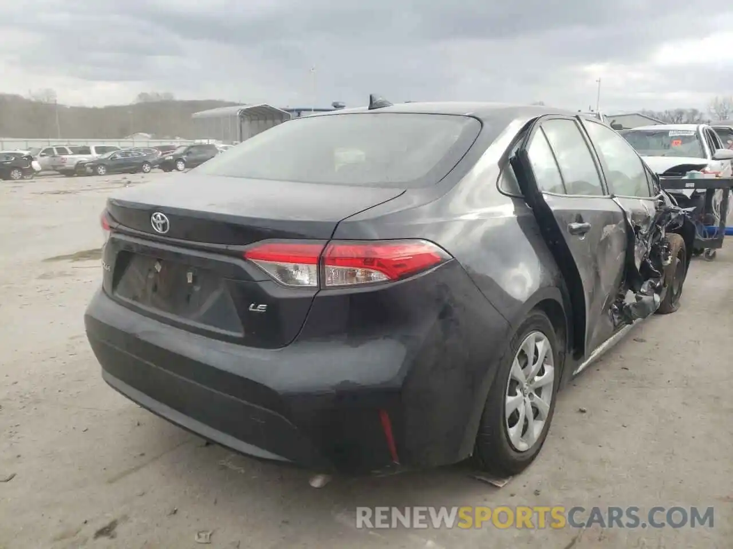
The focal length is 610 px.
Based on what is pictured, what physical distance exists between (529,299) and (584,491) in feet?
2.96

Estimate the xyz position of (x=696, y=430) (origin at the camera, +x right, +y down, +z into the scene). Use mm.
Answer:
(1743, 825, 3240)

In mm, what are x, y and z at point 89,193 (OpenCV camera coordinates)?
(-8737, -2557, 19328)

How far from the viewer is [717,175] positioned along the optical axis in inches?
330

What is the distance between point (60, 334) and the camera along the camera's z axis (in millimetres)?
4719

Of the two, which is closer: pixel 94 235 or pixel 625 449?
pixel 625 449

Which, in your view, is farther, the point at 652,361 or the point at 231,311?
the point at 652,361

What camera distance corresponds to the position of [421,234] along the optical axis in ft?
7.19

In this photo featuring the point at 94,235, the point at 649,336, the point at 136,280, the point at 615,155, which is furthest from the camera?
the point at 94,235

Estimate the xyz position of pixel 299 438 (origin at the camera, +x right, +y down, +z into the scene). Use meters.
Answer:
(-0.23, 0.57, 2.14)

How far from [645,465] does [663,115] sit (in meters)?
46.0

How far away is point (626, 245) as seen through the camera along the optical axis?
3.71m

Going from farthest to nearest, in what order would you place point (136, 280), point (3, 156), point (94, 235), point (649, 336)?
point (3, 156) > point (94, 235) > point (649, 336) > point (136, 280)

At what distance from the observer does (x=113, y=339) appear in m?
2.67

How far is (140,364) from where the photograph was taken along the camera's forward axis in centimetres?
255

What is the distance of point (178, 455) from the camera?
2994mm

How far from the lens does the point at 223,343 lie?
2.25 meters

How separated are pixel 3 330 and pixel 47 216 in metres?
9.03

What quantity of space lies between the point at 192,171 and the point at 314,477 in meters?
1.68

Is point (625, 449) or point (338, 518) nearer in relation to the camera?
point (338, 518)

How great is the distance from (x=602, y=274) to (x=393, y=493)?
167 centimetres

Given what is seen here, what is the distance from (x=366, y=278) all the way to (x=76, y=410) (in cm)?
229

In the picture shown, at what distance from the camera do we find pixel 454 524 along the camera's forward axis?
2480mm
